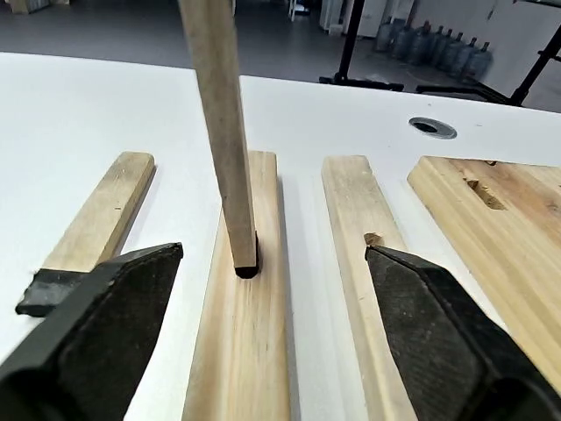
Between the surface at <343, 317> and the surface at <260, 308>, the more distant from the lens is the surface at <343, 317>.
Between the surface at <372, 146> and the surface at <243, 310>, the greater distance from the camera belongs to the surface at <372, 146>.
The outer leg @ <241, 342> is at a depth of 11.2 centimeters.
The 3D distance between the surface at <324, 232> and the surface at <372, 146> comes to 15.5 centimeters.
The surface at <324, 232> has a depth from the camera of 19.0 centimeters.
